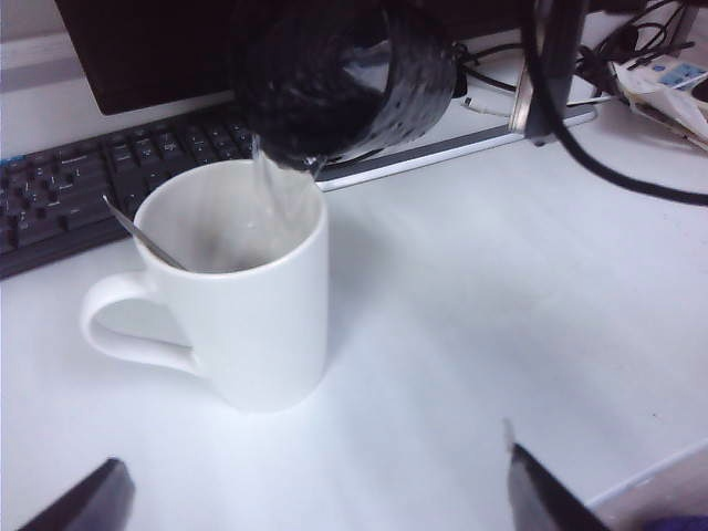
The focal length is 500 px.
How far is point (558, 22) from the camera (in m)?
0.163
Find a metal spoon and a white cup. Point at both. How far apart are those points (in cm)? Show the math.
Metal spoon: at (158, 253), depth ≈ 22.8 cm
White cup: at (251, 321), depth ≈ 22.3 cm
Difference across the image ≈ 5.2 cm
Depth difference = 22.8 - 22.3 = 0.5 cm
Straight-line distance = sqrt(difference across the image^2 + depth difference^2) = sqrt(5.2^2 + 0.5^2) = 5.2 cm
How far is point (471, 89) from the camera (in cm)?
56.2
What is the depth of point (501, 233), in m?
0.398
